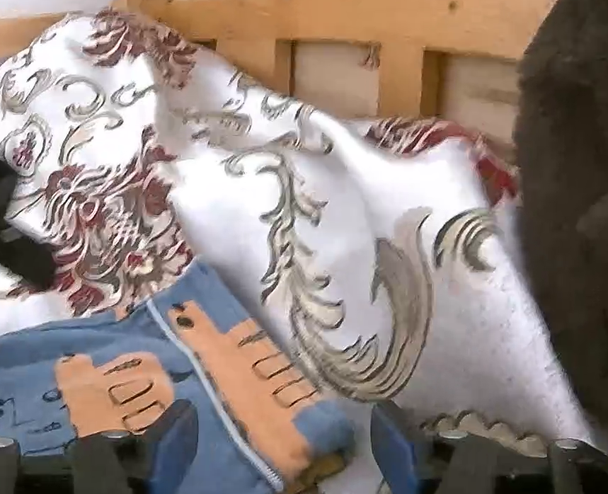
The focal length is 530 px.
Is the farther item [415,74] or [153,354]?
[415,74]

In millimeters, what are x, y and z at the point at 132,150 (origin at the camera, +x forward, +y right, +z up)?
(380, -128, 74)

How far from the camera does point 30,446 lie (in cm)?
16.2

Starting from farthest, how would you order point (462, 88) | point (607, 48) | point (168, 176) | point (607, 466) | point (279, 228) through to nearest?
1. point (462, 88)
2. point (168, 176)
3. point (279, 228)
4. point (607, 48)
5. point (607, 466)

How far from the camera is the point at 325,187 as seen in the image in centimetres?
25.4

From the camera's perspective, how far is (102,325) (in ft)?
0.785

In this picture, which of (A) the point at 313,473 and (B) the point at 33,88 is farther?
(B) the point at 33,88

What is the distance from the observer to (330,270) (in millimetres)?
224

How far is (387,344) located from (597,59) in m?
0.147

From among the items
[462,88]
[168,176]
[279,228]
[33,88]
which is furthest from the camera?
[33,88]

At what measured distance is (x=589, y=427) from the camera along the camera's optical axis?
115 mm

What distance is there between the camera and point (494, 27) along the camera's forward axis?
32.8cm

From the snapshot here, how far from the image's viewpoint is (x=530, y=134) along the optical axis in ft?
0.623

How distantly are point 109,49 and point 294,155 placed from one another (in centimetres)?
34.6

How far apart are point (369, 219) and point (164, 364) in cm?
9.9

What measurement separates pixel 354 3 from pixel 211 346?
1.111 feet

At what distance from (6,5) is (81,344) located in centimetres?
67.4

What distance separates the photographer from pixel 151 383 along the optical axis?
0.194 meters

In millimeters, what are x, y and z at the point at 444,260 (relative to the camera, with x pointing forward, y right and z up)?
(152, 41, -4)

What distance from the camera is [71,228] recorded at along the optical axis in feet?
1.102

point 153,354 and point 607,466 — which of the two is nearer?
point 607,466

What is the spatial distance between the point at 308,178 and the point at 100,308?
129mm

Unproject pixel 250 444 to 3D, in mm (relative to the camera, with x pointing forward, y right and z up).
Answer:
(170, -18, -66)
